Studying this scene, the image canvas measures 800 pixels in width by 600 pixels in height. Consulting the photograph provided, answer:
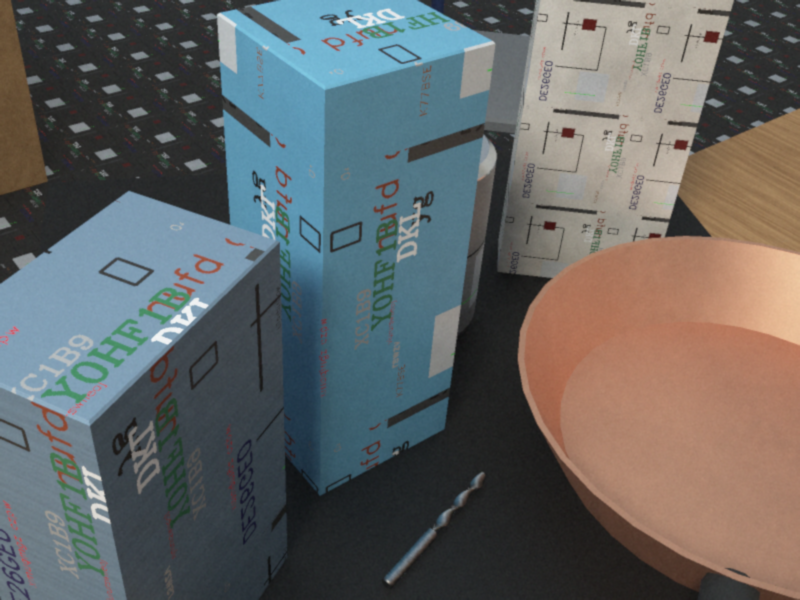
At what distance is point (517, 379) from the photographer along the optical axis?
0.490 meters

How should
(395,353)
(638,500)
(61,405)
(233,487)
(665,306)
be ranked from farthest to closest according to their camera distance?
(665,306)
(638,500)
(395,353)
(233,487)
(61,405)

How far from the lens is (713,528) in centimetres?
41.5

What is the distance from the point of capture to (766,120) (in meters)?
2.821

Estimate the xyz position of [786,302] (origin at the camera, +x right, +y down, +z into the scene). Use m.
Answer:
(0.218, 0.001, 0.522)

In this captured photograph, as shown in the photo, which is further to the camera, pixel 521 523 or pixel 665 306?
pixel 665 306

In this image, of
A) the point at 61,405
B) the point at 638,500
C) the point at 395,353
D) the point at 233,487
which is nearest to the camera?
the point at 61,405

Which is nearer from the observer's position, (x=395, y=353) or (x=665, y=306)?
(x=395, y=353)

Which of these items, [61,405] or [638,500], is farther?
[638,500]

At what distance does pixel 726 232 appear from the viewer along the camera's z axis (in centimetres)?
61.5

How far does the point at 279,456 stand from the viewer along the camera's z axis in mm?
349

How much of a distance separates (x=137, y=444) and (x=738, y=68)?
10.548 feet

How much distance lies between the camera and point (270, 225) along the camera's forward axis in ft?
1.191

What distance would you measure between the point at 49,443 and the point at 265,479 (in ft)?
0.377

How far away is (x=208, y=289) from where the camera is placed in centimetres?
26.9

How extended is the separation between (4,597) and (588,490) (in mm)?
223

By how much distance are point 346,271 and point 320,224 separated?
0.027 m

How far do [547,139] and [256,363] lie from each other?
0.261 m

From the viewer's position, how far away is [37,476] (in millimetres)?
253

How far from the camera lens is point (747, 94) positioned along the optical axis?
9.703ft

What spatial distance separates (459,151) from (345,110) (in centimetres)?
6.2

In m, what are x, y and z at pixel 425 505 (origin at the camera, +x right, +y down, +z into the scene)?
(0.012, 0.094, 0.421)

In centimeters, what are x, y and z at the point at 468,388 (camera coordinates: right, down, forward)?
(3.6, 4.6, 48.2)
